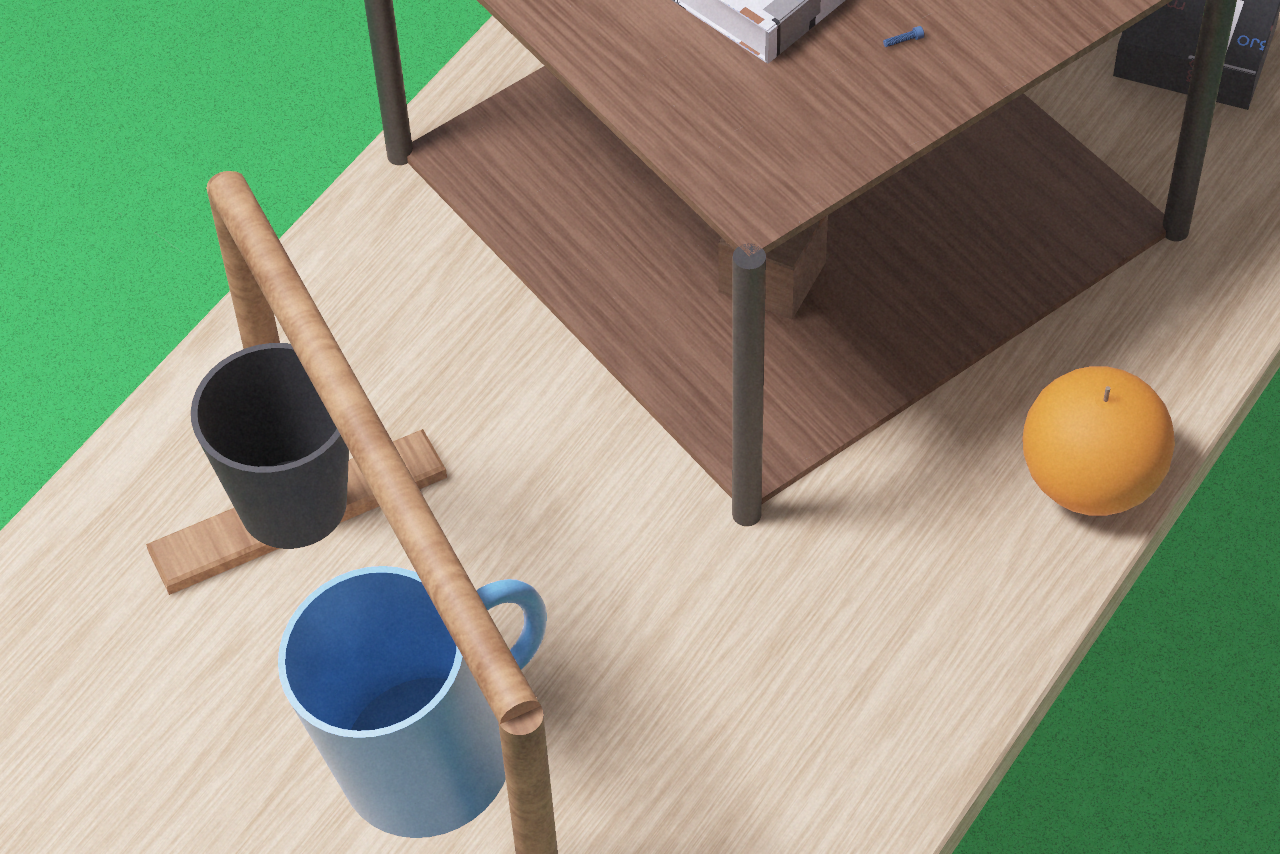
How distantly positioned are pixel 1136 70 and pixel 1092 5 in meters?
0.26

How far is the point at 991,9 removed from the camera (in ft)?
4.63

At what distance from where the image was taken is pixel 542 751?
1.13 m

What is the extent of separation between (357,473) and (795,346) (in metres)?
0.25

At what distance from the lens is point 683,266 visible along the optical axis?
1589 mm

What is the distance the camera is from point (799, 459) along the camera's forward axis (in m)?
1.51

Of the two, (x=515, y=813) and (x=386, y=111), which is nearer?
(x=515, y=813)

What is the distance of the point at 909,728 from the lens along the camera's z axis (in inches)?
55.83

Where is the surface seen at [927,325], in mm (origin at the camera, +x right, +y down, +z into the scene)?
(159, -56, 1560)

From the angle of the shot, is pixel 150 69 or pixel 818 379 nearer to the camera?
pixel 818 379

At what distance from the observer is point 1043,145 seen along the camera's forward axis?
163.5 cm

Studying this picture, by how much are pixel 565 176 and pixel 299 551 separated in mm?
288

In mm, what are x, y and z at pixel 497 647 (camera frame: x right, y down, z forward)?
(-57, 88, 1127)

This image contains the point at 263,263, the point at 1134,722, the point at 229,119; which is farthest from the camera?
the point at 229,119

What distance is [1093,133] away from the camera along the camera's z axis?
164.7 cm

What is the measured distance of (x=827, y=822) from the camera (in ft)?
4.55

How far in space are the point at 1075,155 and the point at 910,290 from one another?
14.0 cm
